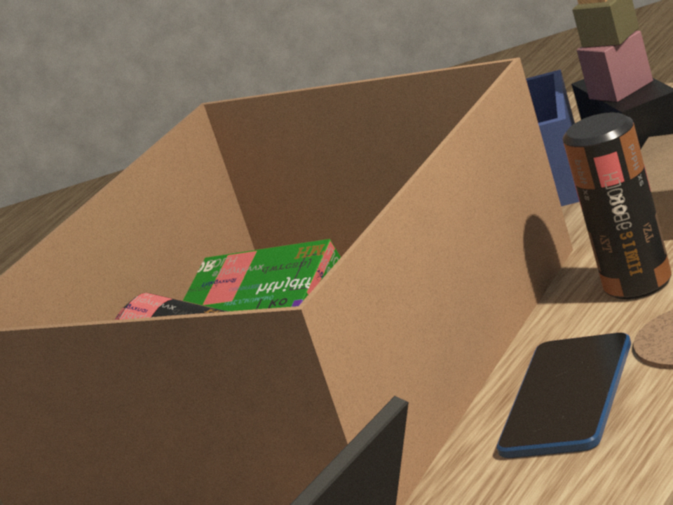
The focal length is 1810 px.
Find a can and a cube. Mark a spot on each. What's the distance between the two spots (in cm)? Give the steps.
Can: at (617, 205), depth ~ 132.6 cm
Cube: at (605, 22), depth ~ 152.0 cm
Gap across the image ~ 16.0 cm
Depth gap = 152.0 - 132.6 = 19.4 cm
Total distance = sqrt(gap across the image**2 + depth gap**2) = sqrt(16.0**2 + 19.4**2) = 25.1 cm
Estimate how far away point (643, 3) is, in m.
4.256
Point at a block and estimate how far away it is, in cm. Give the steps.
Position in the image: (615, 69)
Edges: (584, 77), (647, 60)
Span in the image = sqrt((647 - 584)**2 + (77 - 60)**2) = 65 px
Physical span ~ 5.5 cm
Depth = focal length * physical span / span in the image = 1810 * 5.5 / 65 = 153.2 cm
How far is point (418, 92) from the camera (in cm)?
145.9
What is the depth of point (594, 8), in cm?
152.0
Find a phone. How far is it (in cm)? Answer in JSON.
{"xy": [565, 396], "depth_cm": 124.0}
